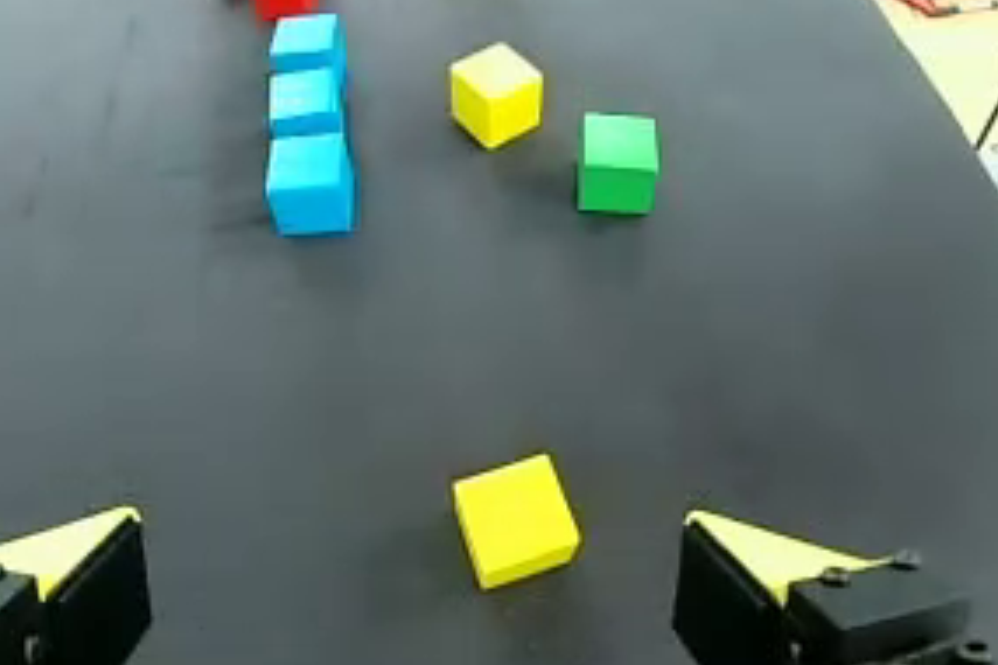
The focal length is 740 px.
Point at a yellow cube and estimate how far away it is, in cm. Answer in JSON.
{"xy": [520, 526], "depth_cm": 20.4}
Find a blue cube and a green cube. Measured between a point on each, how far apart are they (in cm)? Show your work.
Blue cube: at (309, 169), depth ~ 29.0 cm
Green cube: at (621, 166), depth ~ 28.0 cm
Offset in the image plane ~ 12.3 cm
Depth offset = 29.0 - 28.0 = 1.0 cm
Straight-line distance = sqrt(offset in the image plane**2 + depth offset**2) = sqrt(12.3**2 + 1.0**2) = 12.3 cm
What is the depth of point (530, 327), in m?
0.275
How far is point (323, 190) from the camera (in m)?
0.287
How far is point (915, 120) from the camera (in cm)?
32.4
